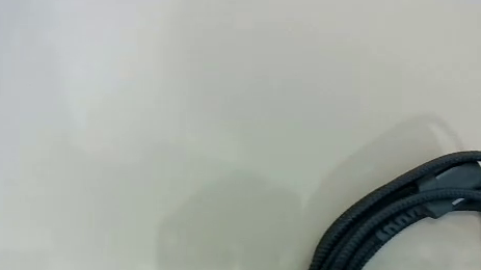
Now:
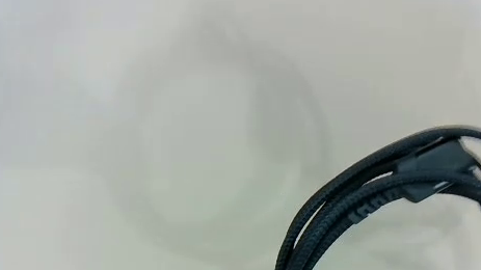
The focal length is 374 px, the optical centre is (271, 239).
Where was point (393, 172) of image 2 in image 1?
moved
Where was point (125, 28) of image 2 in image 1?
out of view
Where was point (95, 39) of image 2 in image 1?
out of view
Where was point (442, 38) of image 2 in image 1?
out of view
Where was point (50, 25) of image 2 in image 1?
out of view
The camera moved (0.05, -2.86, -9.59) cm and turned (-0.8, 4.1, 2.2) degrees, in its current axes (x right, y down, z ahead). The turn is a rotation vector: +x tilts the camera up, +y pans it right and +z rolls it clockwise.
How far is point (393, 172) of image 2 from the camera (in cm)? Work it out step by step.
Same point in image 1: it moved, so can't triangulate
Depth ~ 13.7 cm
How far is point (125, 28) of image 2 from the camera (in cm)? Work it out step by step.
Same point in image 1: out of view, so can't triangulate
Depth ~ 20.5 cm
